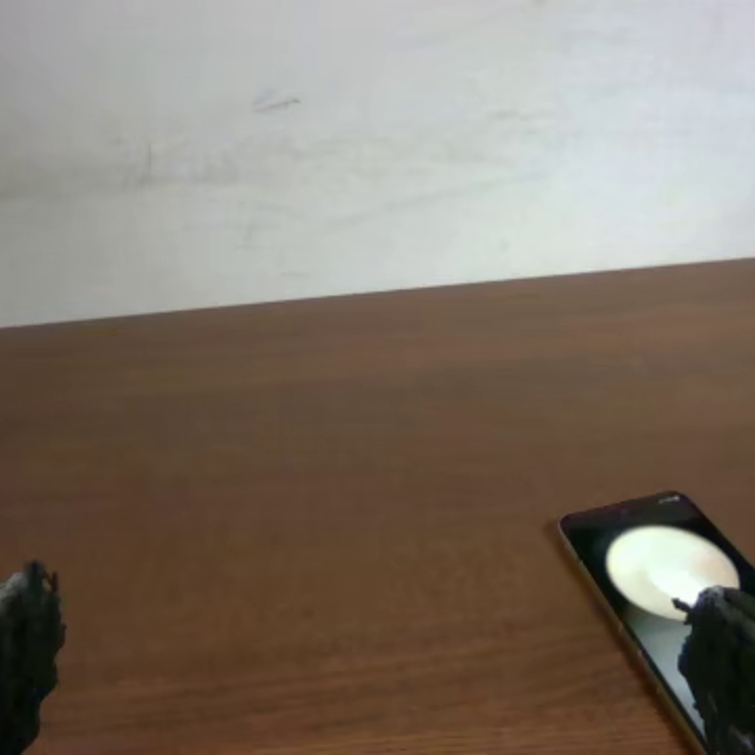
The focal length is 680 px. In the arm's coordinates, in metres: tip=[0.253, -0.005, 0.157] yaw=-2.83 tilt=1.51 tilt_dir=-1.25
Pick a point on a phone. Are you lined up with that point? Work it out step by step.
Phone: at (653, 632)
Spot straight below the gripper: below the image
Offset right in the image ≈ 0.097 m
Offset up in the image ≈ 0.131 m
Image right, in the arm's axes = (cos(yaw), sin(yaw)) = (cos(-2.83), sin(-2.83)) = (-0.952, -0.307)
Image up, in the arm's axes = (-sin(yaw), cos(yaw)) = (0.307, -0.952)
Move = offset right · image right + offset up · image up = 0.097 · (-0.952, -0.307) + 0.131 · (0.307, -0.952) = (-0.052, -0.154) m
Target = tip + move = (0.253, -0.005) + (-0.052, -0.154) = (0.201, -0.159) m
Length of the move = √((-0.052)² + (-0.154)²) = 0.163 m
Lined up (within 0.02 m)? 0.163 ≥ 0.02, so no
